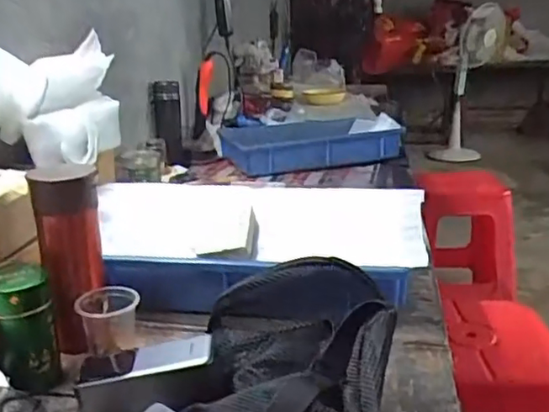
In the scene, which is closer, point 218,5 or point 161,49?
point 161,49

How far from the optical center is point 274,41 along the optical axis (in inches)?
102.70

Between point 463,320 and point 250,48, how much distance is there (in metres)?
1.234

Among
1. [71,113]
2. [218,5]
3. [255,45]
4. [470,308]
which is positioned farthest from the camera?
[255,45]

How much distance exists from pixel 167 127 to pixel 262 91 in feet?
2.366

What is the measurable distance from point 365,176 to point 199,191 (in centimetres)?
62.8

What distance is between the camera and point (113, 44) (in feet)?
3.807

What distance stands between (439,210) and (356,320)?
3.974 feet

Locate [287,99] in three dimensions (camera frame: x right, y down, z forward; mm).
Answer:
(45, -361, 2007)

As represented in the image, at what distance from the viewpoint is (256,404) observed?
1.549ft

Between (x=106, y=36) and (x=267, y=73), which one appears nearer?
(x=106, y=36)

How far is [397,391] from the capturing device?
1.906 ft

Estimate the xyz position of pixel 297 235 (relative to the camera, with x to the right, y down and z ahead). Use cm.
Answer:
(3.0, 4.0, 80.1)

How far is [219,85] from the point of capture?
159.7 cm

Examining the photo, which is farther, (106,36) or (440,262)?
(440,262)

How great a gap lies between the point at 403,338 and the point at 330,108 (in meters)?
1.692

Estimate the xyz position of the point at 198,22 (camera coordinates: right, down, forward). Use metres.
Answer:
(-0.206, -0.500, 1.597)

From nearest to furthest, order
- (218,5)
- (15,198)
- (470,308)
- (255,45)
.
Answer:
(15,198), (470,308), (218,5), (255,45)

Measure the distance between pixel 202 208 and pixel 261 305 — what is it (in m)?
0.246

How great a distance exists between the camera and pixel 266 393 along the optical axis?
0.483 meters

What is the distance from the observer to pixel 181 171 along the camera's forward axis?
1345 mm

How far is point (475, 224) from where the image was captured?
1986mm

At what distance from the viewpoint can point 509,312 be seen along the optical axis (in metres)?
1.053
